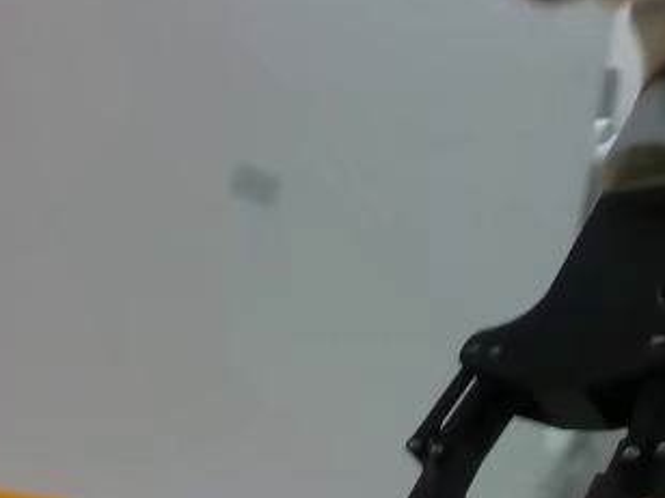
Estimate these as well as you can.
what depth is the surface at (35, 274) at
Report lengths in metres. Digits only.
0.868
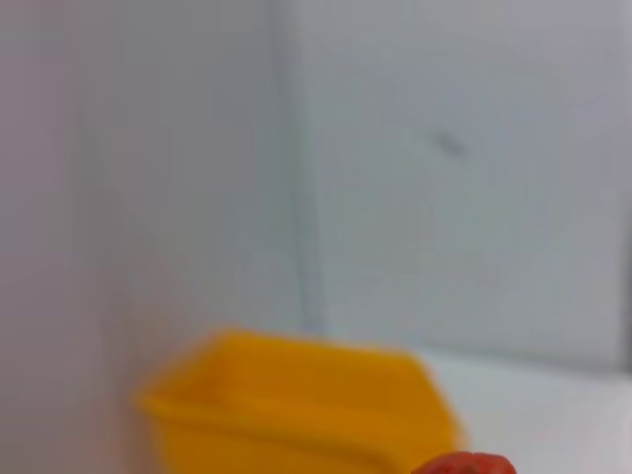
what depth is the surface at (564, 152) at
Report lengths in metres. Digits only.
0.601
